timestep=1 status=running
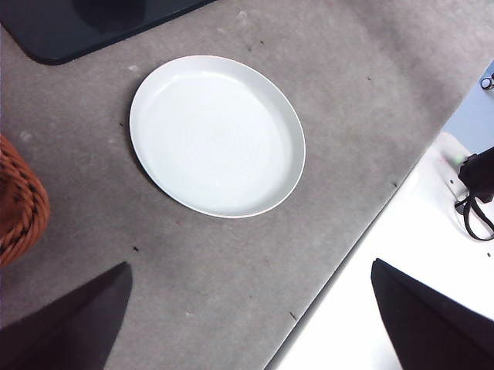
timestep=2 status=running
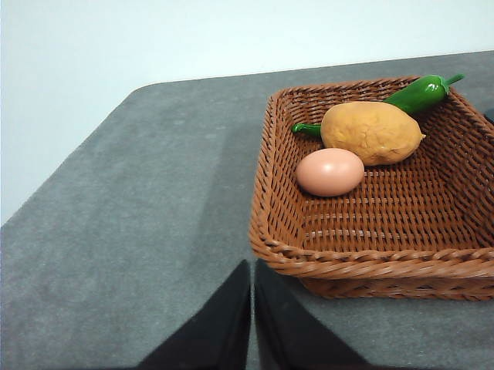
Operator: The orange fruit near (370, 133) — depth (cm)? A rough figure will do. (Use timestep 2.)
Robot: 32 cm
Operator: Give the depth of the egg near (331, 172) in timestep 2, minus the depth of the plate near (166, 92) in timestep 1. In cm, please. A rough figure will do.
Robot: -7 cm
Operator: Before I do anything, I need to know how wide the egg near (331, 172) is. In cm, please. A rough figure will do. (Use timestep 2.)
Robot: 6 cm
